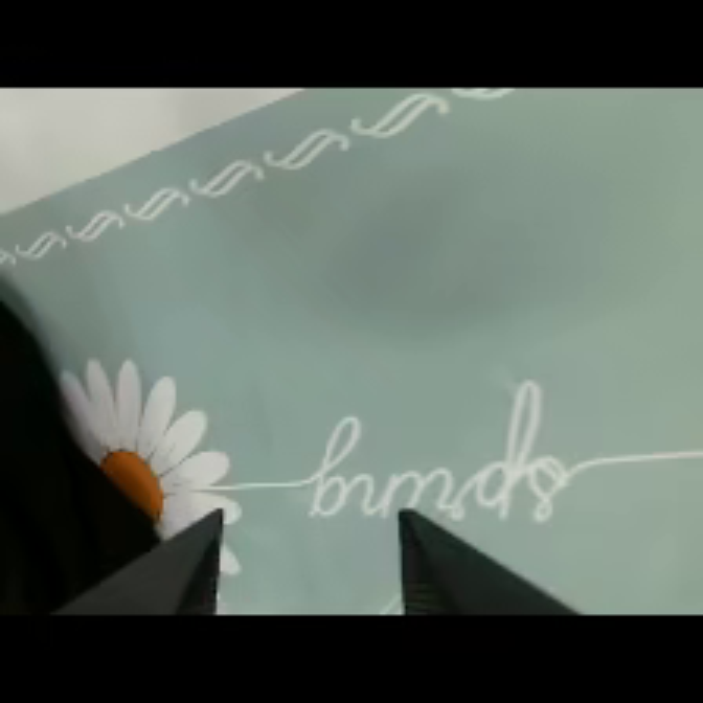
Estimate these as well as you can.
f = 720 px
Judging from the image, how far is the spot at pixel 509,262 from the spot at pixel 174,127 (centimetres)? About 14cm.
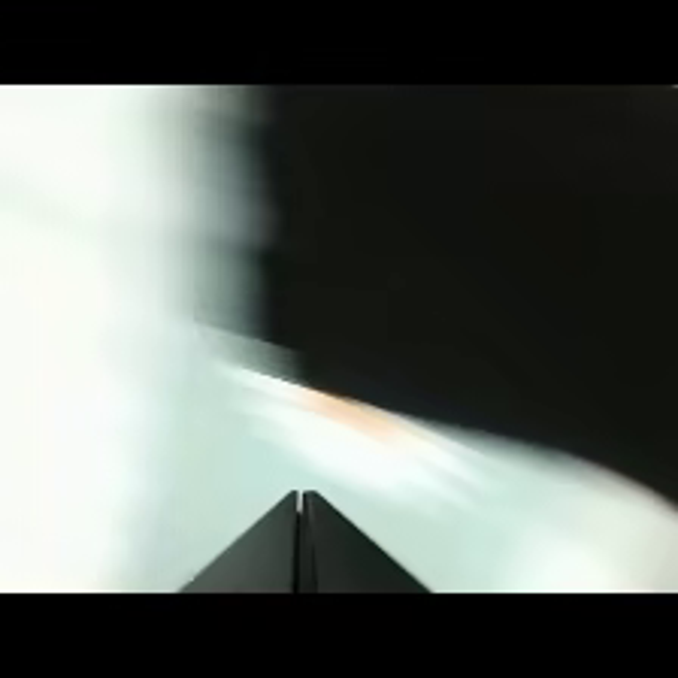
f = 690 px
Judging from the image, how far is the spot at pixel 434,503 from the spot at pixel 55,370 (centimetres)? About 31cm.
